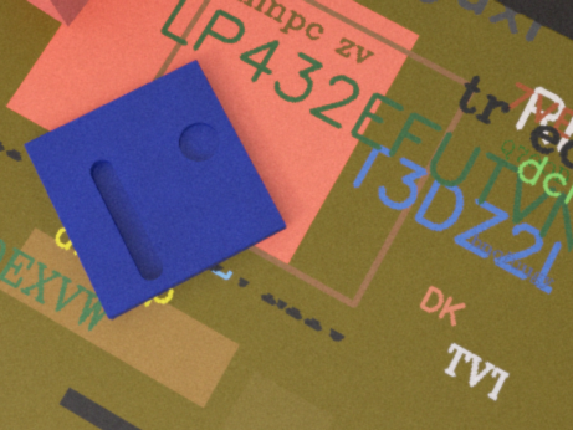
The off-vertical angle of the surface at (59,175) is 90 deg.
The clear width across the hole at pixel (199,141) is 2.2 centimeters.
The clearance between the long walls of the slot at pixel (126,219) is 1.3 centimeters.
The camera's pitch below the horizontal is 78 deg.
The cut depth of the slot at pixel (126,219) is 0.6 centimeters.
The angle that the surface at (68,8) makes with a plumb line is 0 deg.
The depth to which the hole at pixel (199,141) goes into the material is 0.4 centimeters.
